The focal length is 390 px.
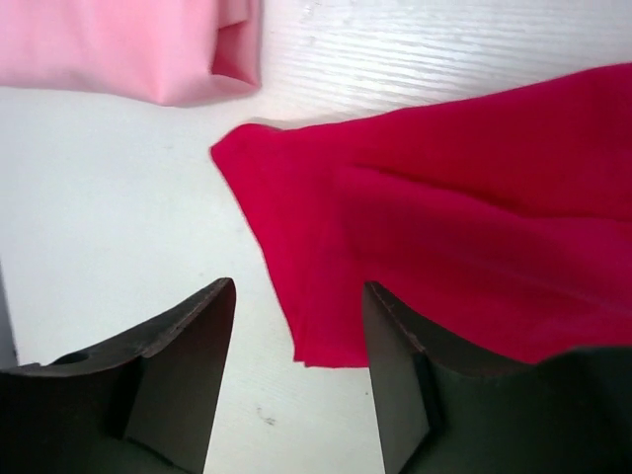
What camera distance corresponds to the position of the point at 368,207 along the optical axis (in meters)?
0.196

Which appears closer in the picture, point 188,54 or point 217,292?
point 217,292

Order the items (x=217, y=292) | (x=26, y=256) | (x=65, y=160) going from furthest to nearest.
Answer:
(x=26, y=256), (x=65, y=160), (x=217, y=292)

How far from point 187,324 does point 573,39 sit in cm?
18.0

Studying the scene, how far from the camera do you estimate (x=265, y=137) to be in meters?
0.206

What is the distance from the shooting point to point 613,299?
0.549 feet

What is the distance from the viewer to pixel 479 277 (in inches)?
7.49

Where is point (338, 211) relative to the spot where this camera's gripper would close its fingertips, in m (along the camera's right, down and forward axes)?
(0.019, -0.034, 0.056)

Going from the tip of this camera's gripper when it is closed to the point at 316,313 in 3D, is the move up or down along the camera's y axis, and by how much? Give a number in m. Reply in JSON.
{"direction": "down", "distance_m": 0.025}

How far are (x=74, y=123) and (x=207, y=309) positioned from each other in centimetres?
22.7

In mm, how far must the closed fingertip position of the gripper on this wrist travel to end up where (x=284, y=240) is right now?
81

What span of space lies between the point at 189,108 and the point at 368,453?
0.251 meters

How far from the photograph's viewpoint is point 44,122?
0.278 meters

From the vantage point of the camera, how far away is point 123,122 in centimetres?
25.1

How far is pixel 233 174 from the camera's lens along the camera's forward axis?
0.736 ft

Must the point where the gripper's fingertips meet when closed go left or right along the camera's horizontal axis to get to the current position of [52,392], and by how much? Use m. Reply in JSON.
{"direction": "left", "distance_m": 0.027}

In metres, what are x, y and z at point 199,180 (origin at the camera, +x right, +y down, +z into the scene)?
(-0.071, -0.040, 0.243)

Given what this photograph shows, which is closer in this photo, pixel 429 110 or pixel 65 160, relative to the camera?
pixel 429 110

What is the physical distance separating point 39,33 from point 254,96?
13.6 cm

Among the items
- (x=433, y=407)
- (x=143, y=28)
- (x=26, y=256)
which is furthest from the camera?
(x=26, y=256)

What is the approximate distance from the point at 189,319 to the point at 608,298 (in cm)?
17.6

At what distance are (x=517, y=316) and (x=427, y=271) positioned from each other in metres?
0.048

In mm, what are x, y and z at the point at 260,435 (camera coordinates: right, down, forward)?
(-40, 148, 294)

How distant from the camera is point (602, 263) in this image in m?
0.163

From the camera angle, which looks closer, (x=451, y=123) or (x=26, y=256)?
(x=451, y=123)

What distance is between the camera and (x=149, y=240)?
0.275m

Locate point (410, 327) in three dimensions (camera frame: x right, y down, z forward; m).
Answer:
(0.024, 0.021, 0.095)
